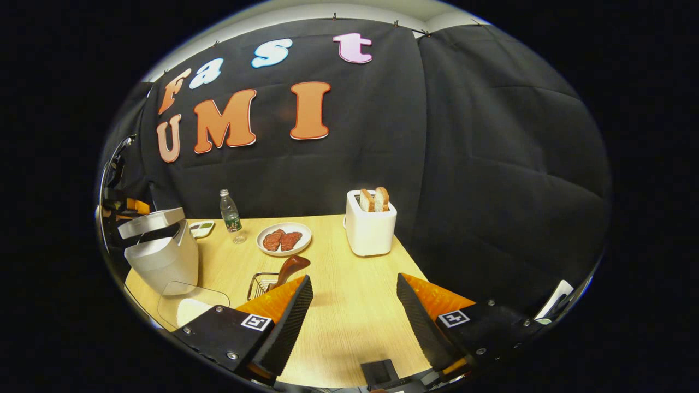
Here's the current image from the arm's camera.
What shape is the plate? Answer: The plate is round.
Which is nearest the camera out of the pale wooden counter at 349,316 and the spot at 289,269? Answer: the spot at 289,269
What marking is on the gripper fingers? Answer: Each finger has a square black-and-white marker on it.
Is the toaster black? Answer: No, it's white.
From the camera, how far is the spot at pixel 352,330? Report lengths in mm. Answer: roughly 247 mm
